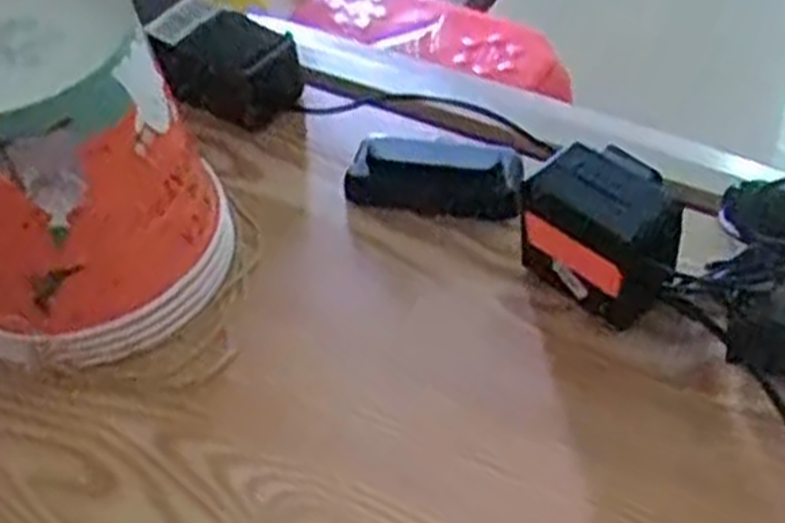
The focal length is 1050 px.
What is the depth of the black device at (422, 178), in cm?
64.6
